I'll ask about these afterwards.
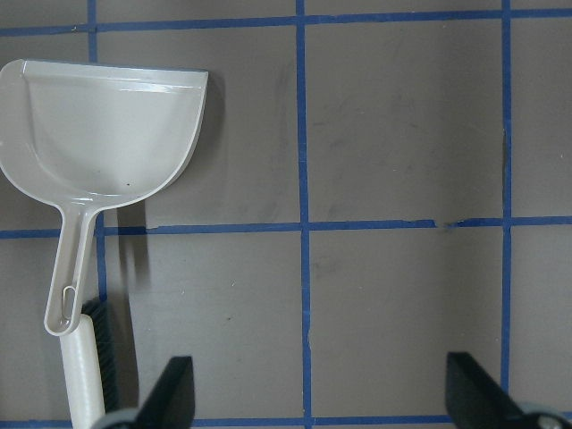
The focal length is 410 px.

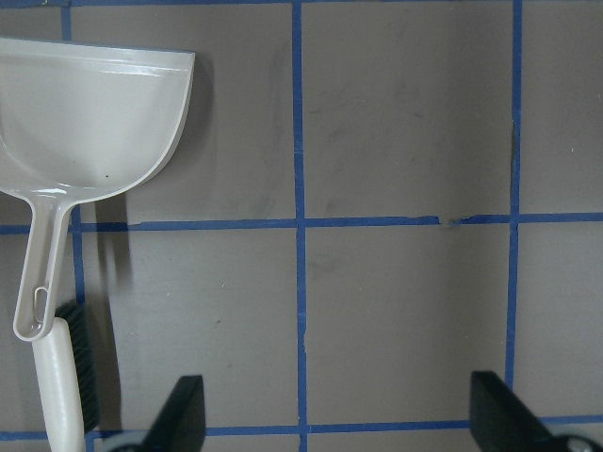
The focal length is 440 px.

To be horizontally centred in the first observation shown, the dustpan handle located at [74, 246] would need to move right.
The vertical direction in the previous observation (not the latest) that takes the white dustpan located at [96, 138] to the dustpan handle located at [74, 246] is down.
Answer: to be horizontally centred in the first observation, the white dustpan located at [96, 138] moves right.
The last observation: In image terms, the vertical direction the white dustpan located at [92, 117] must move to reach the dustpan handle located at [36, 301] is down.
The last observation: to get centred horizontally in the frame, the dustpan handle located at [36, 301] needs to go right.
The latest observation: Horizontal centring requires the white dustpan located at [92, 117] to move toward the right.
